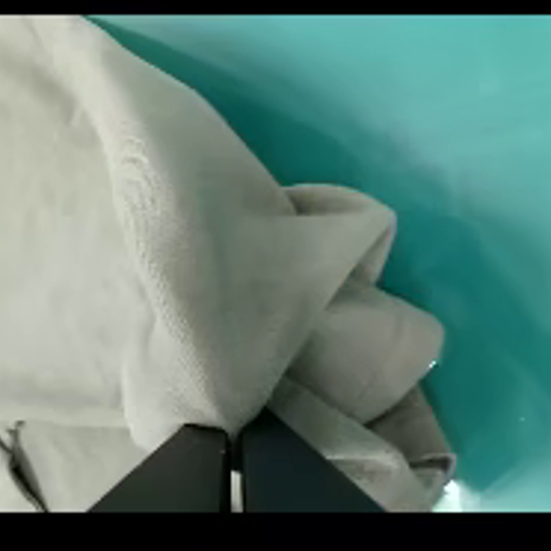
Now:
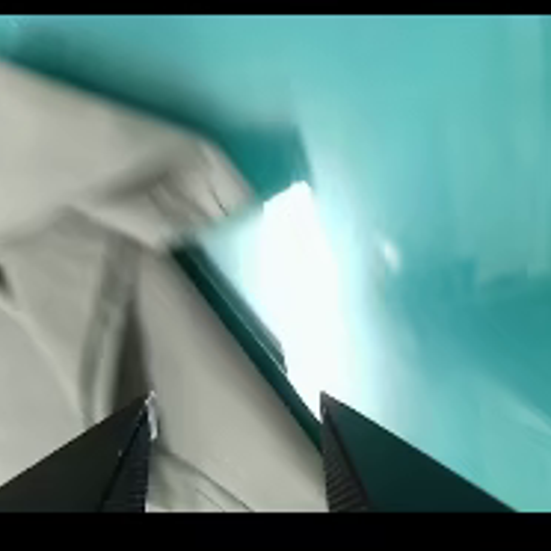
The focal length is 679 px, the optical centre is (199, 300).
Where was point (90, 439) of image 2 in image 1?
on the gripper
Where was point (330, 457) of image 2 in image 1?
on the gripper
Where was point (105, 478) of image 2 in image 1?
on the gripper
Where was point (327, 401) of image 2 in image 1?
on the gripper
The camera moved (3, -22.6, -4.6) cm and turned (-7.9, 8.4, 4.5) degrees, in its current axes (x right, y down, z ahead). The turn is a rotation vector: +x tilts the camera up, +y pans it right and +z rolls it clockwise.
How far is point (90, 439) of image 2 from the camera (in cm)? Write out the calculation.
Same point in image 1: it moves with the camera, so can't triangulate
Estimated depth ≈ 13.7 cm
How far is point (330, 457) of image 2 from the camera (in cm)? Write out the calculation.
Same point in image 1: it moves with the camera, so can't triangulate
Estimated depth ≈ 15.6 cm
